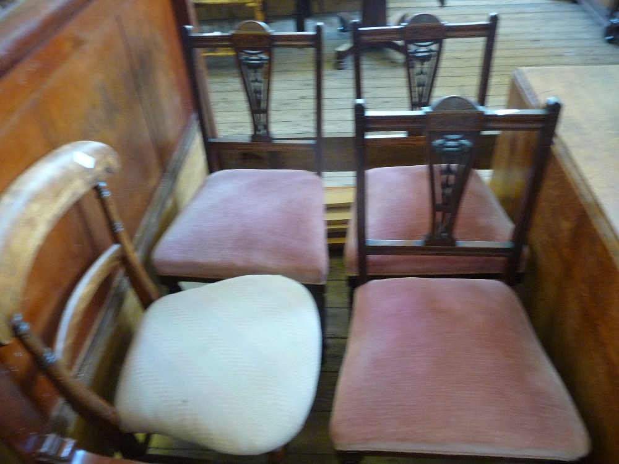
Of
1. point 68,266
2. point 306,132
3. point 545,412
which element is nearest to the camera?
point 545,412

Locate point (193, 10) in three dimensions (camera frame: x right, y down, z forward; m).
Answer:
(-0.45, -0.86, 1.82)

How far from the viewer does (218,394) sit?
2.95ft

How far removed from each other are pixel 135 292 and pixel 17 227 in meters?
0.51

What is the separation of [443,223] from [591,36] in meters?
2.98

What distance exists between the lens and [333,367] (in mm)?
1539

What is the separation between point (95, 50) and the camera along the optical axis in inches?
45.8

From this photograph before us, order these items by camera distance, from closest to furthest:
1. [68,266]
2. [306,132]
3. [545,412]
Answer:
[545,412] → [68,266] → [306,132]

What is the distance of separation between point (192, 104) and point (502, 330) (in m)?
1.45

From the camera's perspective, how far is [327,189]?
216 centimetres

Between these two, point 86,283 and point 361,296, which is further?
point 361,296

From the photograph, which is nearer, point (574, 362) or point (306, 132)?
point (574, 362)

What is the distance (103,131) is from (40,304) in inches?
19.0

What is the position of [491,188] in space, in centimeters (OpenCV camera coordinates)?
(68, -16, 175)

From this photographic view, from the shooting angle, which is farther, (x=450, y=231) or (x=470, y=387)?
(x=450, y=231)

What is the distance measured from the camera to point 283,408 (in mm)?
890

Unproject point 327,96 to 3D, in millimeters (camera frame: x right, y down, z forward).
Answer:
(102, -783, 2707)

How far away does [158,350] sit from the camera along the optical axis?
0.99 m

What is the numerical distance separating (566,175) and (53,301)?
3.87 ft

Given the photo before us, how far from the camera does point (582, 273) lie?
1013 mm

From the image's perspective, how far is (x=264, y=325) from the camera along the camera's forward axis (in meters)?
1.02

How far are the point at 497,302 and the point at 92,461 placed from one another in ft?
2.80

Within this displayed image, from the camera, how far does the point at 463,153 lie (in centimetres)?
96
